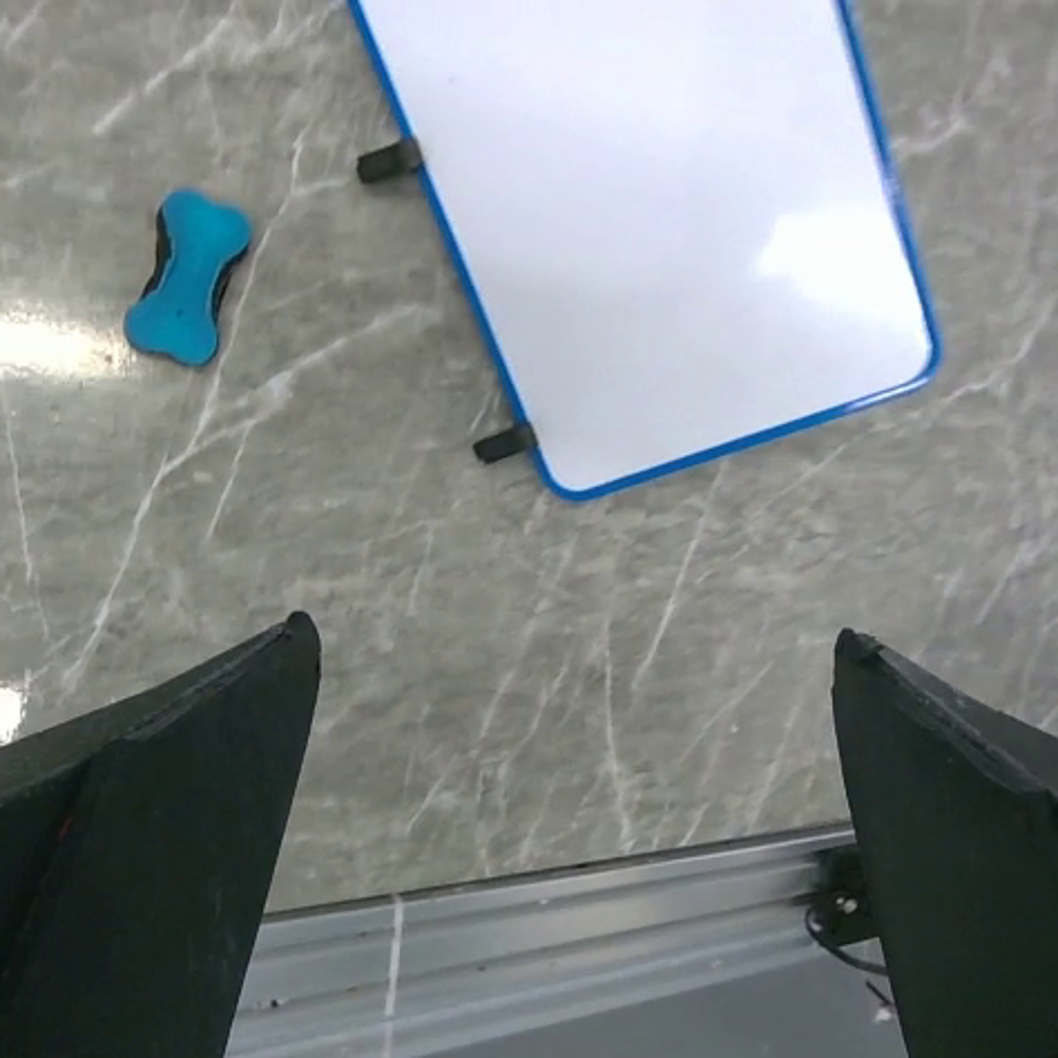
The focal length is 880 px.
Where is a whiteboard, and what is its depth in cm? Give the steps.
Pixel: (661, 184)
Edge pixels: (455, 254), (872, 117)
Size in the image = √((872 − 455)² + (254 − 117)²) = 439 px
Real size ≈ 20.7 cm
Depth = focal length × real size / size in the image = 880 × 20.7 / 439 = 41.5 cm
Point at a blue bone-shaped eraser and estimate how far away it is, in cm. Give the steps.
Pixel: (204, 235)
Edge pixels: (165, 353), (211, 202)
Size in the image = √((211 − 165)² + (353 − 202)²) = 158 px
Real size ≈ 7.0 cm
Depth = focal length × real size / size in the image = 880 × 7.0 / 158 = 39.0 cm
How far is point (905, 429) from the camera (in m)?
0.63
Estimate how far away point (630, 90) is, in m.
0.40
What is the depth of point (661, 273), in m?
0.43
